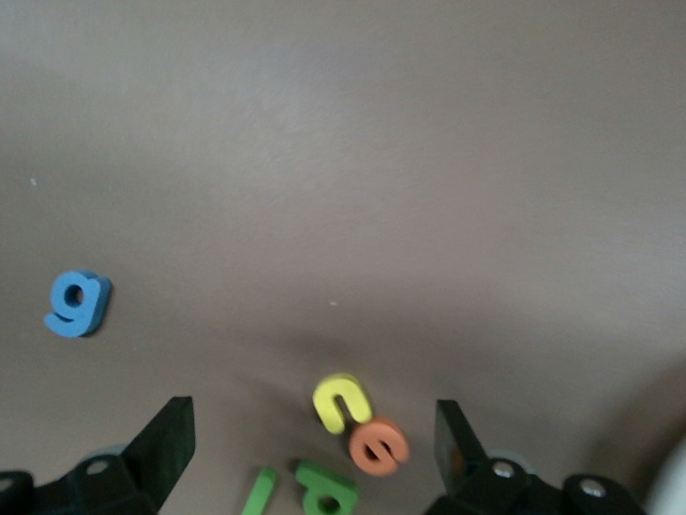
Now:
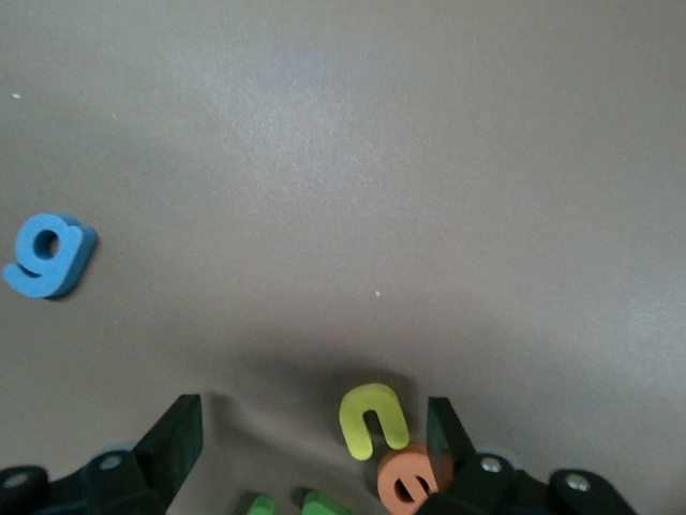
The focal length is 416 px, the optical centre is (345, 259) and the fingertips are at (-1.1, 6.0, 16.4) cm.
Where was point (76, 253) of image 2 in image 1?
[97, 299]
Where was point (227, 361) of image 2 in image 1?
[223, 368]
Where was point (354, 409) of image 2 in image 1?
[324, 395]
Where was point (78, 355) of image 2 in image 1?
[110, 376]
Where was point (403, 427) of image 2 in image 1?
[366, 405]
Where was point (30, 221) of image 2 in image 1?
[59, 279]
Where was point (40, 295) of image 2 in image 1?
[75, 335]
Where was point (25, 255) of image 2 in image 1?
[59, 306]
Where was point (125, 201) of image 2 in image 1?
[129, 253]
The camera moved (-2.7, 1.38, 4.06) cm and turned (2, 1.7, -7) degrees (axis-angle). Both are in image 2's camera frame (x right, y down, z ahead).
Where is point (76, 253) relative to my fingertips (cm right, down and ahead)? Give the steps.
Same point in image 1: (97, 299)
Lens distortion: small
Without the rotation = (97, 299) rotated by (-2, -1.7, 7) degrees = (75, 283)
Disparity in y = 283 − 253 = 30 px
Pixels from centre = 283 − 259 = 24 px
Depth = (focal length × move down − pixels from centre × move ahead) / disparity = (416 × 1.38 − 24 × 4.06) / 30 = (574.08 − 97.44) / 30 = 476.64 / 30 = 15.9 cm
Right of the camera = (x − centre x) × depth / focal length = (76 − 345) × 15.9 / 416 = -10.3 cm
Down from the camera = (y − centre y) × depth / focal length = (253 − 259) × 15.9 / 416 = -0.2 cm
Offset = (right, down, depth) − fingertips = (-10.3, -0.2, 15.9) − (-1.1, 6.0, 16.4) = (-9.2, -6.2, -0.5) cm
Between the fingers? no
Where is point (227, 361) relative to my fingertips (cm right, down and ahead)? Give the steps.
Same point in image 1: (223, 368)
Lens distortion: small
Without the rotation = (223, 368) rotated by (-2, -1.7, 7) degrees = (195, 368)
Disparity in x = 195 − 227 = -32 px
Pixels from centre = 195 − 345 = -150 px
Depth = (focal length × move right − pixels from centre × move ahead) / disparity = (416 × (-2.7) − (-150) × 4.06) / (-32) = (-1123.2 − (-609)) / (-32) = -514.2 / (-32) = 16.1 cm
Right of the camera = (x − centre x) × depth / focal length = (227 − 345) × 16.1 / 416 = -4.6 cm
Down from the camera = (y − centre y) × depth / focal length = (361 − 259) × 16.1 / 416 = 3.9 cm
Offset = (right, down, depth) − fingertips = (-4.6, 3.9, 16.1) − (-1.1, 6.0, 16.4) = (-3.5, -2.1, -0.3) cm
Between the fingers? no
